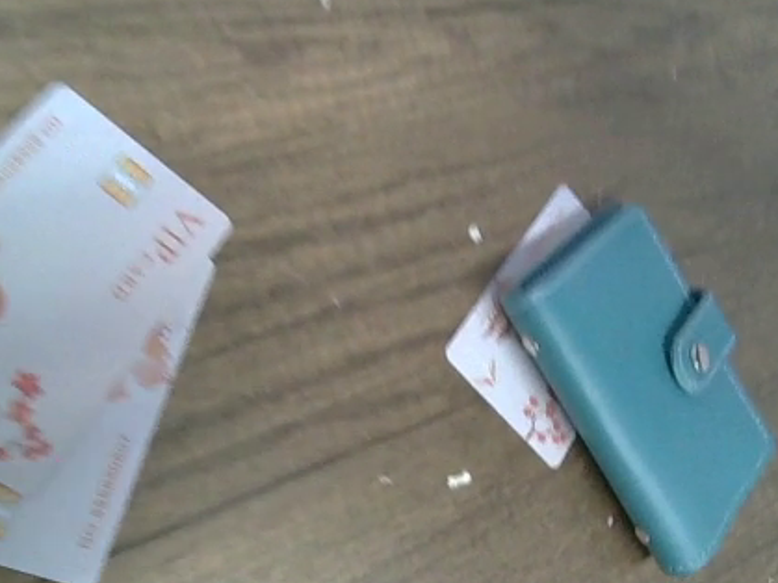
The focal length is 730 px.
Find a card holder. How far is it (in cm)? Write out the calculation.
Location: (632, 346)
Endpoints: (570, 240), (735, 513)
Apparent size = sqrt((735 - 570)^2 + (513 - 240)^2) = 319 px
True size: about 10.7 cm
Depth = focal length * true size / apparent size = 730 * 10.7 / 319 = 24.5 cm
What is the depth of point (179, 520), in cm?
17.4
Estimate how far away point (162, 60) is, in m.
0.192
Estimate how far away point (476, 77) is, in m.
0.244
